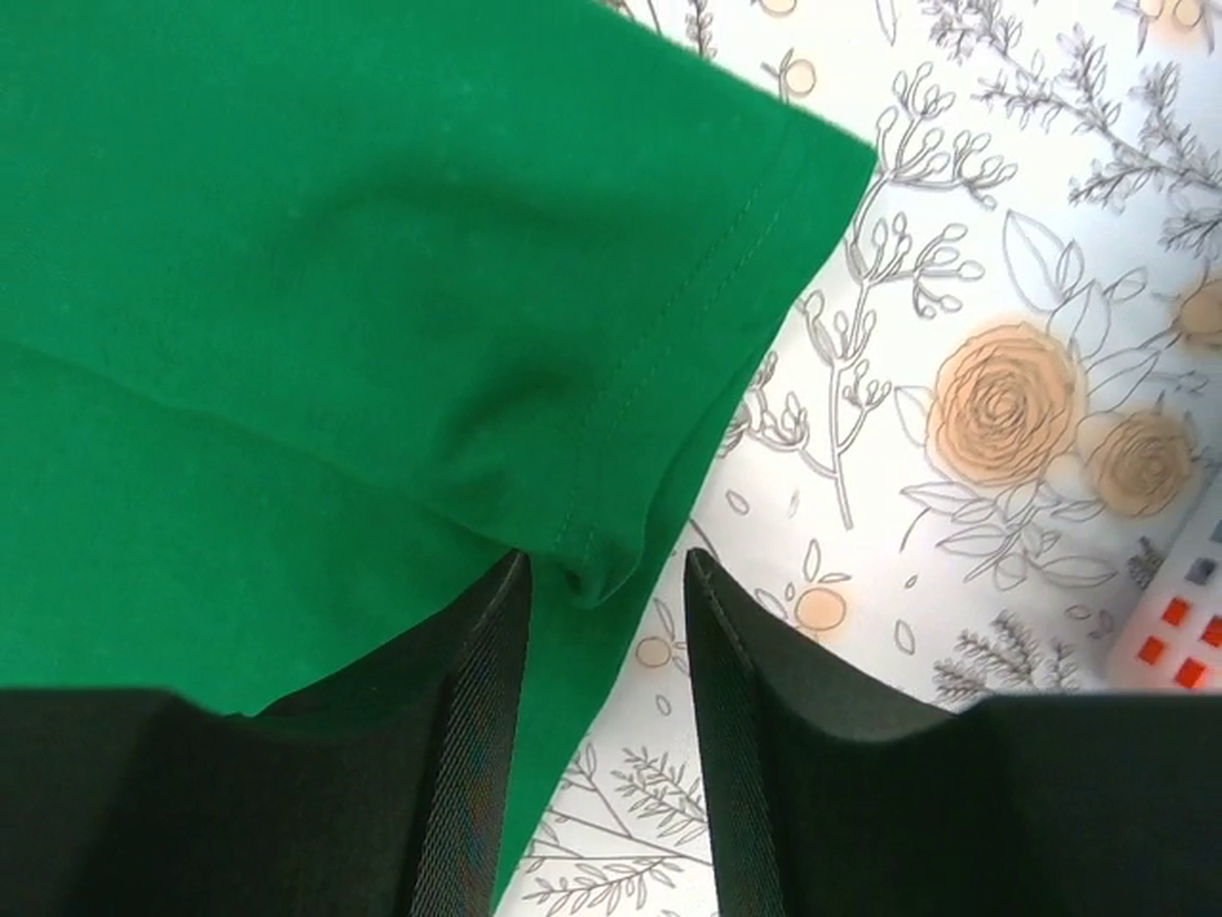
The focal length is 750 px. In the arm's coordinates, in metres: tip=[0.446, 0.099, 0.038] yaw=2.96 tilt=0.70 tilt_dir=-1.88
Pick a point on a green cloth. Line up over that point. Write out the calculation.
Green cloth: pixel (388, 291)
Spot straight below the gripper: (597, 540)
Gap right in the picture ≈ -0.042 m
Gap up in the picture ≈ 0.053 m
Picture right, in the arm's axes = (cos(yaw), sin(yaw)) = (cos(2.96), sin(2.96)) = (-0.984, 0.181)
Picture up, in the arm's axes = (-sin(yaw), cos(yaw)) = (-0.181, -0.984)
Move = gap right * picture right + gap up * picture up = -0.042 * (-0.984, 0.181) + 0.053 * (-0.181, -0.984) = (0.032, -0.060) m
Target = tip + move = (0.446, 0.099) + (0.032, -0.060) = (0.478, 0.039) m
Length of the move = sqrt(0.032^2 + (-0.060)^2) = 0.068 m
Already lined up (within 0.02 m)? 0.068 >= 0.02, so no
